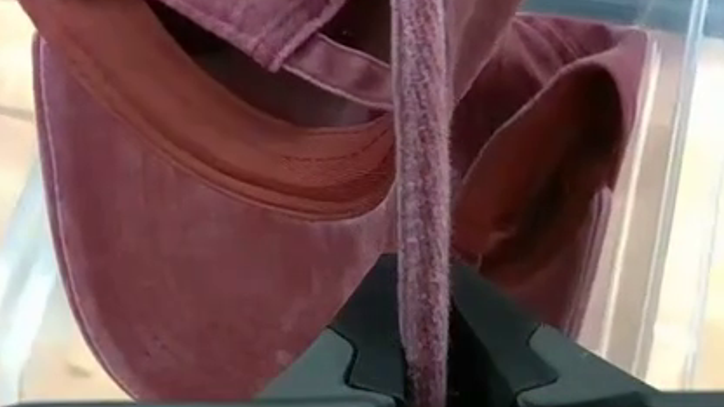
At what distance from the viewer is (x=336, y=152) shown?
145 mm

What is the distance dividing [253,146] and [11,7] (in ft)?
1.332

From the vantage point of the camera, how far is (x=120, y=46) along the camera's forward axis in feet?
0.462

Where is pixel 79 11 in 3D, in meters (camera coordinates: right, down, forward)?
(-0.069, -0.047, 0.137)

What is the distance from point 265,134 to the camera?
0.484 ft

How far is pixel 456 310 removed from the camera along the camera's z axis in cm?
8.2

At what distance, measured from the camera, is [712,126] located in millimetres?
141

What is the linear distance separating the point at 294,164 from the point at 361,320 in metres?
0.077

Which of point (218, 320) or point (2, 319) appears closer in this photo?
point (218, 320)

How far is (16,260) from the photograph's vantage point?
0.610ft

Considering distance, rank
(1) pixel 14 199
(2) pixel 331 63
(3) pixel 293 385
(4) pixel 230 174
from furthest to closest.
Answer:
(1) pixel 14 199, (4) pixel 230 174, (2) pixel 331 63, (3) pixel 293 385

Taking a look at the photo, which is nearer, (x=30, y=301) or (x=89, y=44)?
(x=89, y=44)

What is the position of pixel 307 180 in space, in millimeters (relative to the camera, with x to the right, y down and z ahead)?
(-14, -6, 148)

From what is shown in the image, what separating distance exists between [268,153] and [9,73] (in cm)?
37.3

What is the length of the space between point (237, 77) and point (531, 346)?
4.31 inches

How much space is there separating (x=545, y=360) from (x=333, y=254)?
0.091 meters

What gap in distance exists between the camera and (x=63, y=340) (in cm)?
34.9

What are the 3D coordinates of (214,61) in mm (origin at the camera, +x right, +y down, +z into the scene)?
(-39, -37, 149)

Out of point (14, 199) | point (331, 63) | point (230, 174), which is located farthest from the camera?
point (14, 199)

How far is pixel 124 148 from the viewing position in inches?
6.08

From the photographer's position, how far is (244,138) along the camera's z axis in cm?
14.8

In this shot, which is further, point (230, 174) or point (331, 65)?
point (230, 174)
